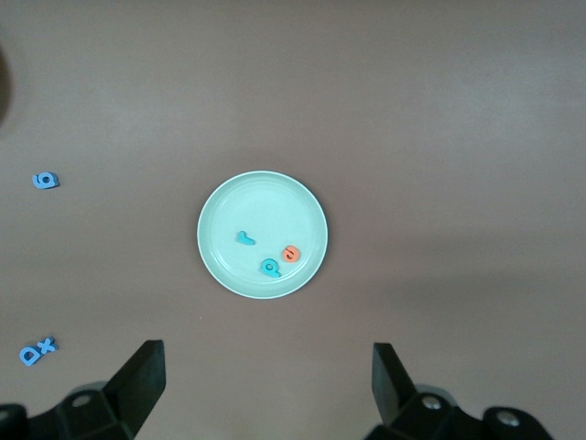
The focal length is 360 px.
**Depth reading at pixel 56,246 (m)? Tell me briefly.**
I'd estimate 0.572 metres.

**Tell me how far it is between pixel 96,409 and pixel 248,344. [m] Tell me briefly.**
~0.516 metres

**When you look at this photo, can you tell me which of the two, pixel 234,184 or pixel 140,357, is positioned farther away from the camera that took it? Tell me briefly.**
The farther one is pixel 234,184.

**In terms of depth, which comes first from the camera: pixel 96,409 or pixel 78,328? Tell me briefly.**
Pixel 96,409 is nearer.

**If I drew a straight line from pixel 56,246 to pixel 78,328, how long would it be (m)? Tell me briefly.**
Approximately 0.144 metres.

